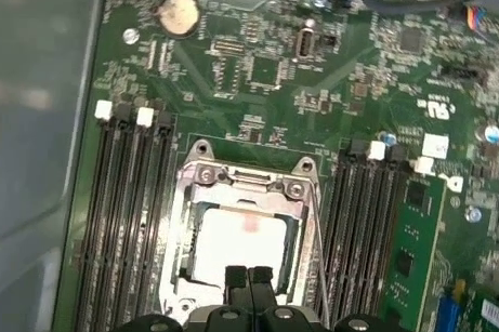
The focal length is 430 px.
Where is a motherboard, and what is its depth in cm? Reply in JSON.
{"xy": [317, 138], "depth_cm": 22.5}
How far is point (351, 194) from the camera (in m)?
0.224
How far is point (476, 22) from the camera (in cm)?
21.0
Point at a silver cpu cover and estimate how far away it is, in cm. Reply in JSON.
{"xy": [238, 214], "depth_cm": 21.8}
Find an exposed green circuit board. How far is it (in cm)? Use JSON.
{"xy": [411, 77], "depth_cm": 22.6}
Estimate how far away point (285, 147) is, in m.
0.225
